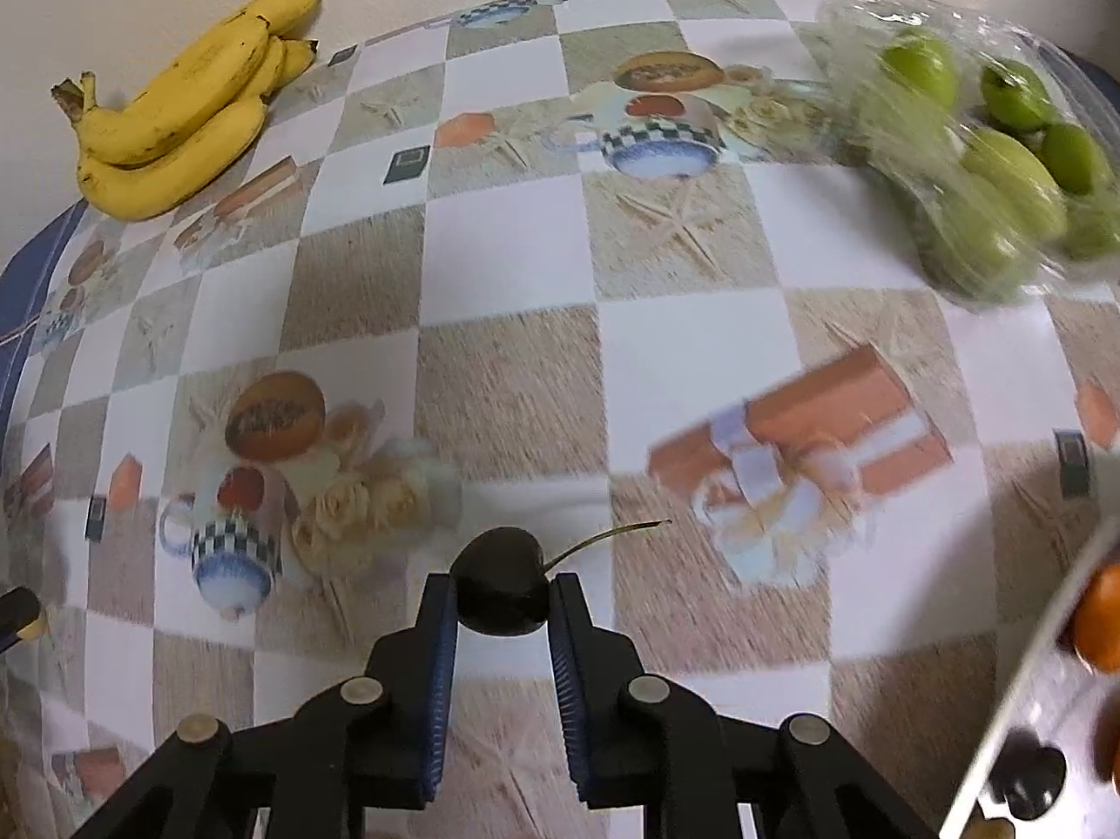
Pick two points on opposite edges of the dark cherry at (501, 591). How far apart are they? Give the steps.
Physical size ≈ 2.7 cm
Edge pixels: (490, 530), (510, 636)
Apparent size = sqrt((510 - 490)^2 + (636 - 530)^2) = 108 px
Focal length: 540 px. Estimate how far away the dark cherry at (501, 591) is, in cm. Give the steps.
Depth = focal length * physical size / apparent size = 540 * 2.7 / 108 = 13.5 cm
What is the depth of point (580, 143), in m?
0.20
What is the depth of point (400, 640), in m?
0.10
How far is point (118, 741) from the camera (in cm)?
18.9
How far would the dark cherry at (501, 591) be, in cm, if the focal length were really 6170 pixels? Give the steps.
Depth = focal length * physical size / apparent size = 6170 * 2.7 / 108 = 154.2 cm
